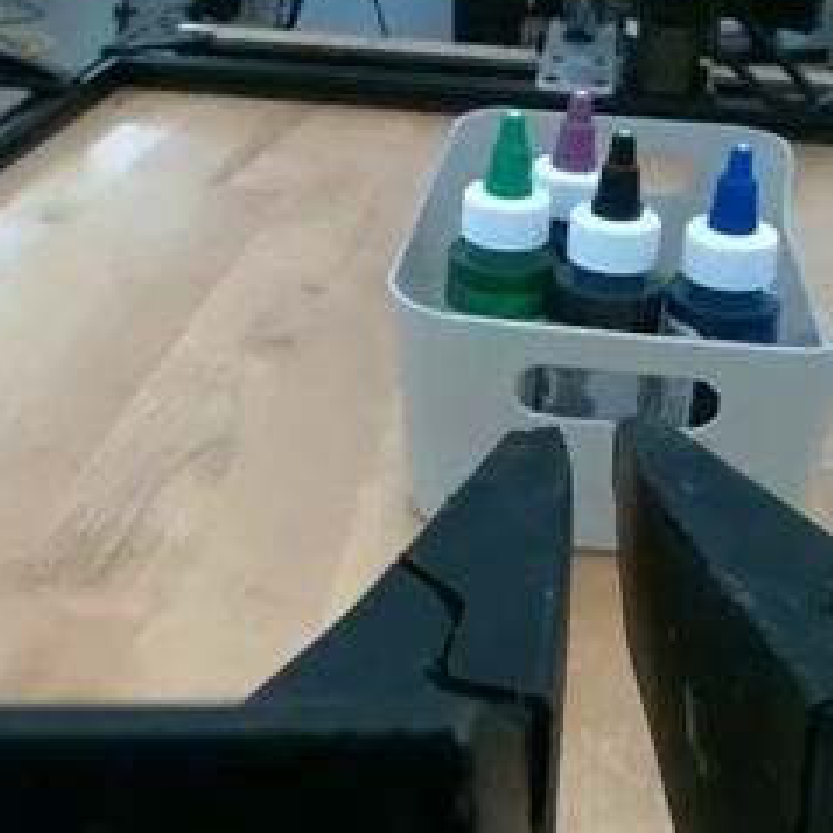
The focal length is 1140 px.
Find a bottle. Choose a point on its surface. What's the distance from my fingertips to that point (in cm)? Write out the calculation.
Where the fingertips would meet: at (583, 453), depth ≈ 11.0 cm
Bottle: at (495, 257), depth ≈ 35.2 cm
Ahead = object depth - fingertip depth = 35.2 - 11.0 = 24.2 cm
Right of the fingertips ≈ -0.5 cm
Down from the fingertips ≈ -1.8 cm
Distance = √(ahead² + right² + down²) = √(24.2² + (-0.5)² + (-1.8)²) = 24.3 cm
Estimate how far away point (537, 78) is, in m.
0.786
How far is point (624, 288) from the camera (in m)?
0.341
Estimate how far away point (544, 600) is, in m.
0.070
